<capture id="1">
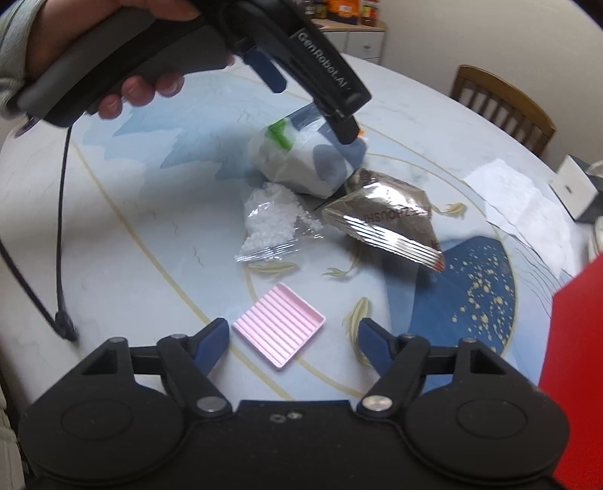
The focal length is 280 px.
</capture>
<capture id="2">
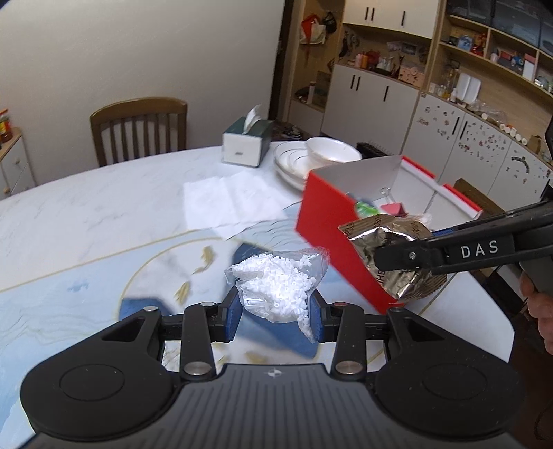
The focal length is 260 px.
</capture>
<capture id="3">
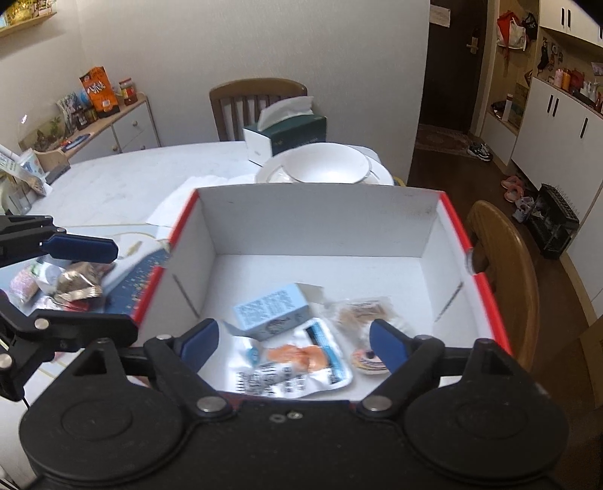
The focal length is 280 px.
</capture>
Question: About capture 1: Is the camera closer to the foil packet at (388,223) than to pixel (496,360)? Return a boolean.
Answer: false

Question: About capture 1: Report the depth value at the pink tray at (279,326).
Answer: About 17.1 cm.

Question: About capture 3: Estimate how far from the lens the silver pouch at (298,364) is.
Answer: The silver pouch at (298,364) sits about 25.2 cm away.

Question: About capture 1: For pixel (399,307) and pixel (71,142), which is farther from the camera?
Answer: Pixel (71,142), I'd say.

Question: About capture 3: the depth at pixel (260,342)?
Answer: Close to 28.2 cm.

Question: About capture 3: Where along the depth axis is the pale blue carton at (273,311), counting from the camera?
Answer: It's roughly 27.4 cm from the lens.

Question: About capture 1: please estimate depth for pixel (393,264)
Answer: About 20.7 cm.

